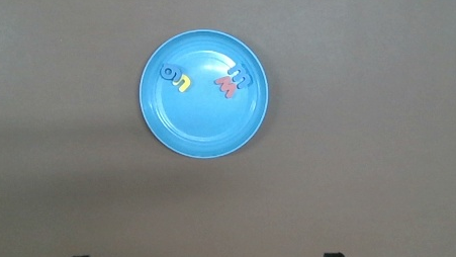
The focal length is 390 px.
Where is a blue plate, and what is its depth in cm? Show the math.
Pixel: (204, 85)
Edge pixels: (140, 94), (268, 94)
Size in the image = 268 - 140 = 128 px
Actual size ~ 19.7 cm
Depth = focal length * actual size / size in the image = 390 * 19.7 / 128 = 60.0 cm
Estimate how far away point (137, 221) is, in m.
0.646
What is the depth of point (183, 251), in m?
0.655
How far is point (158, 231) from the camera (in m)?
0.649
